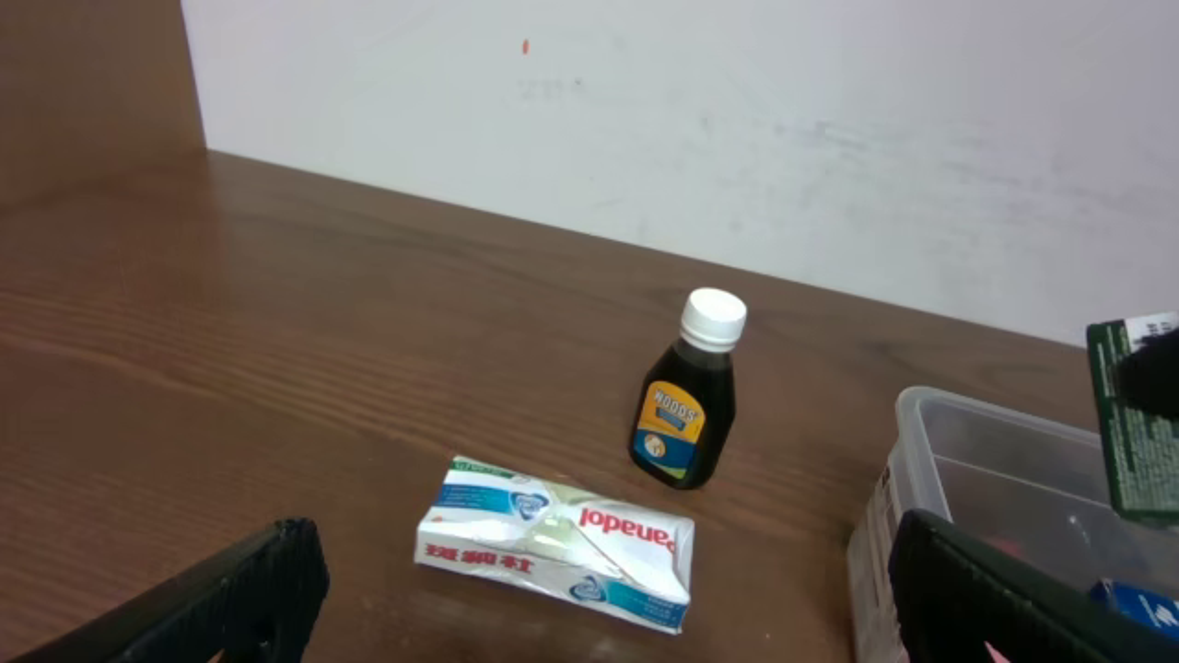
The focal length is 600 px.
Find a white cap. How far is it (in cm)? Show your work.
Position in the image: (710, 323)
Endpoints: (684, 310), (741, 329)
Span in pixels = sqrt((741 - 684)**2 + (329 - 310)**2) = 60 px
Actual span ~ 3.0 cm
Depth = focal length * actual span / span in pixels = 600 * 3.0 / 60 = 30.0 cm
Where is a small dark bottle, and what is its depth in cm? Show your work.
Position in the image: (686, 413)
Endpoints: (647, 376), (733, 398)
Span in pixels = sqrt((733 - 647)**2 + (398 - 376)**2) = 89 px
Actual span ~ 4.6 cm
Depth = focal length * actual span / span in pixels = 600 * 4.6 / 89 = 31.0 cm
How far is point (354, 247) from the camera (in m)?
0.530
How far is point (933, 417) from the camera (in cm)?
27.9
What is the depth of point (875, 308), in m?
0.588
